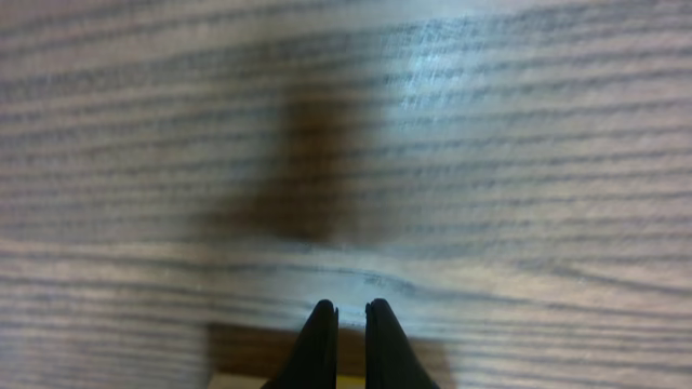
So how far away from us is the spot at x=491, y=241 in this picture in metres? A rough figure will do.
0.12m
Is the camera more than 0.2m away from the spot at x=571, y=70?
no
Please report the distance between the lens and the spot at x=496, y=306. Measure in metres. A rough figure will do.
0.12m
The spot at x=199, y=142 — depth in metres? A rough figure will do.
0.11m
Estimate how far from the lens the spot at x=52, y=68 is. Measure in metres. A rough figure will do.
0.10m
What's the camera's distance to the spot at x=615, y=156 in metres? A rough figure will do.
0.11m
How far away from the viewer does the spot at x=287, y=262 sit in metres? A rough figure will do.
0.12m
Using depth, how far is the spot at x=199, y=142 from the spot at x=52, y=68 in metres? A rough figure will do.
0.05m
